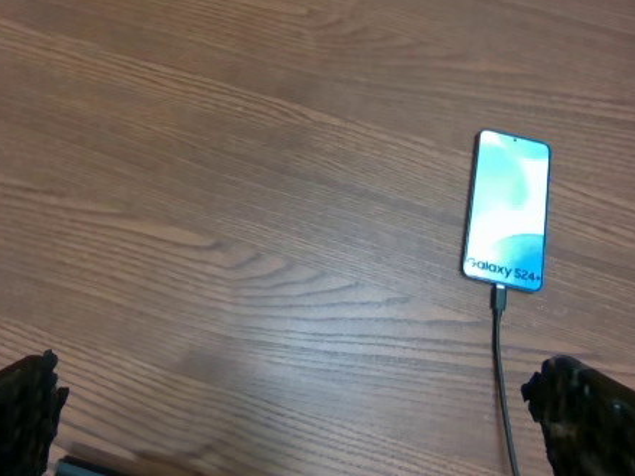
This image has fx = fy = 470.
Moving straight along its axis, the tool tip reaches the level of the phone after 343 mm.
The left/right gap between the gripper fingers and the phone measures 219 mm to the right.
